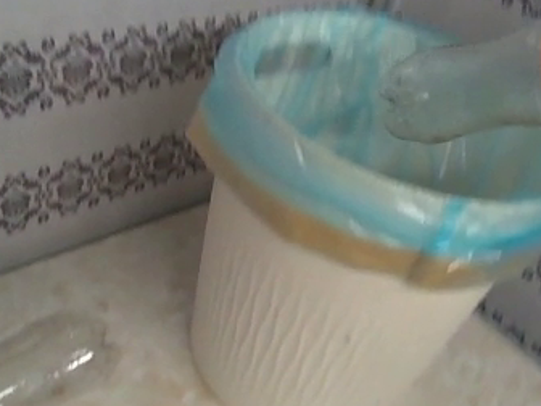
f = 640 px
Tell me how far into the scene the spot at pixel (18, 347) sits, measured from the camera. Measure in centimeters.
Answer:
The depth is 55.2 centimeters.
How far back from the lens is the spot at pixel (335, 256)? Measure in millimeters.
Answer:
It's 404 millimeters away.
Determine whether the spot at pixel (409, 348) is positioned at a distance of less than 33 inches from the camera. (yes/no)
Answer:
yes
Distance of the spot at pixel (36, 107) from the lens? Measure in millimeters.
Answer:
Estimated at 557 millimeters.
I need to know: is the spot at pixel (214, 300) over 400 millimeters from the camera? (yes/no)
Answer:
yes
